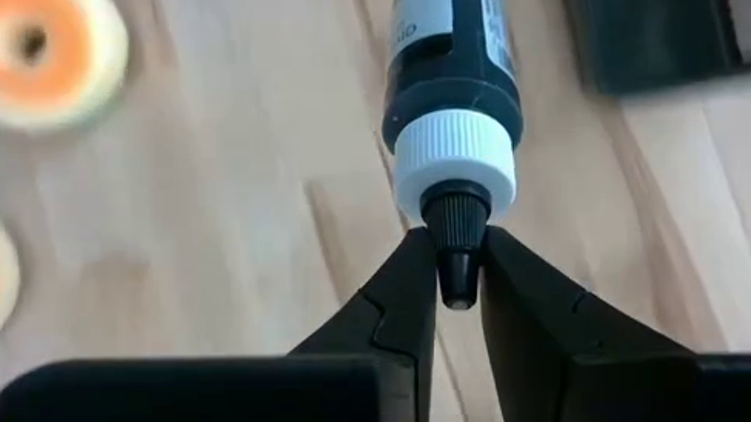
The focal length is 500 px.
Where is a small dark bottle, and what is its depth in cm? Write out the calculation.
Position in the image: (454, 122)
Endpoints: (385, 112), (523, 125)
Apparent size = √((523 - 385)² + (125 - 112)²) = 139 px
Real size ≈ 3.2 cm
Distance = focal length · real size / apparent size = 500 · 3.2 / 139 = 11.5 cm
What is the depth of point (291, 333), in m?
0.258
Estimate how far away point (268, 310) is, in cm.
25.9
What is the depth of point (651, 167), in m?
0.270
